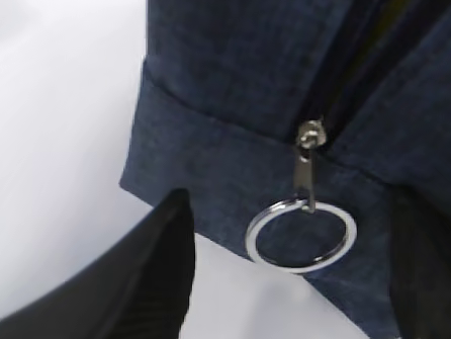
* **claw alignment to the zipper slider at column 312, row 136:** 0.6 cm right, 2.1 cm up.
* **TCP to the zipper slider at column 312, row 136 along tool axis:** 0.5 cm.
